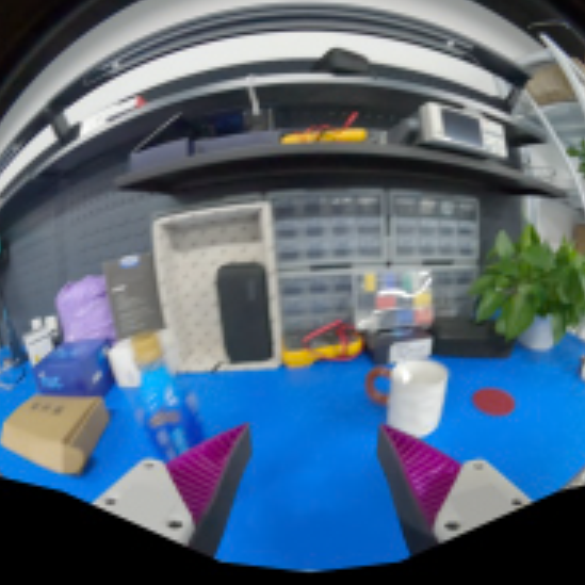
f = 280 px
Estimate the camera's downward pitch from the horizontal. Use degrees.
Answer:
14
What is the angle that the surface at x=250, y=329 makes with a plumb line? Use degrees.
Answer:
0
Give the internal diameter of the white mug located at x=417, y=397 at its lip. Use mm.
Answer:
75
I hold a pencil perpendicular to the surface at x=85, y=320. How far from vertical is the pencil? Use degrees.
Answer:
81
